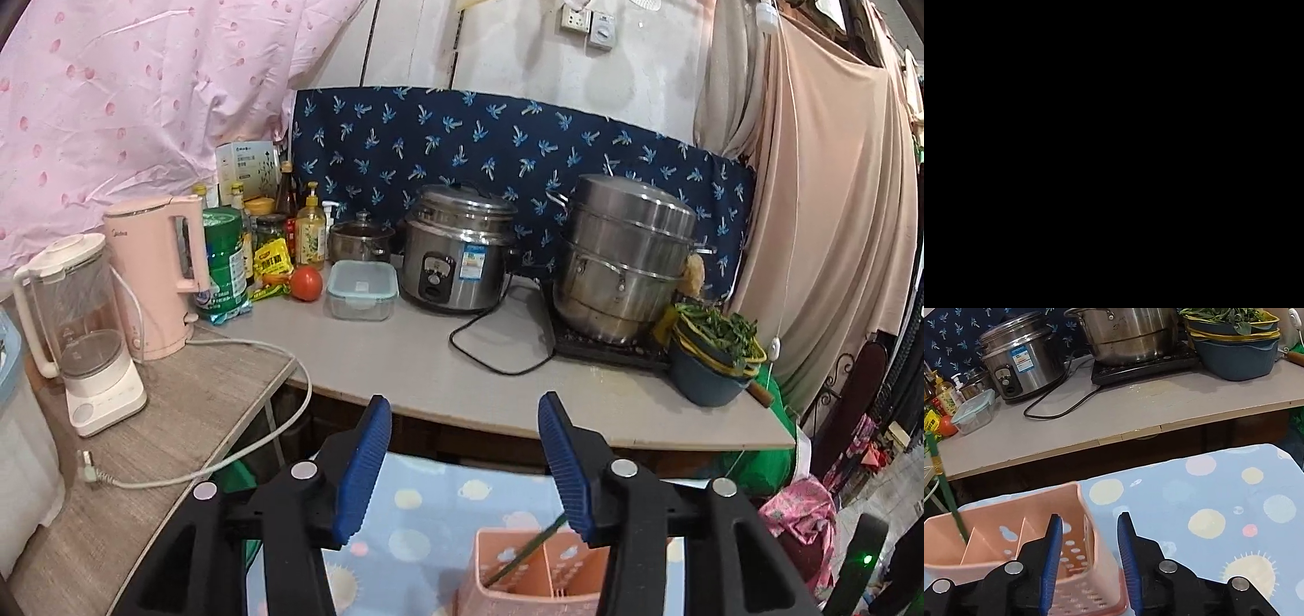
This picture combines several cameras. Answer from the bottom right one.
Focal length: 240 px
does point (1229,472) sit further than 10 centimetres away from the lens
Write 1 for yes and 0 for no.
1
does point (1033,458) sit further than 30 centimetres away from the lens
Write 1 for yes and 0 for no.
1
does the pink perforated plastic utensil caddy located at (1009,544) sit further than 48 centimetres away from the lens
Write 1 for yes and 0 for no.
0
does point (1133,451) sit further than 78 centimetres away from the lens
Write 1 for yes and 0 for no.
0
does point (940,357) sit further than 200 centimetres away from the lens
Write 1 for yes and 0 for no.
0
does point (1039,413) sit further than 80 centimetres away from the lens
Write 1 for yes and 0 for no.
0
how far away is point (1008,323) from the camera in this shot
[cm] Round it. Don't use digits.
Fifty-seven centimetres
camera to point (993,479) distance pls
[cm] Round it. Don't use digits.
Sixty-one centimetres
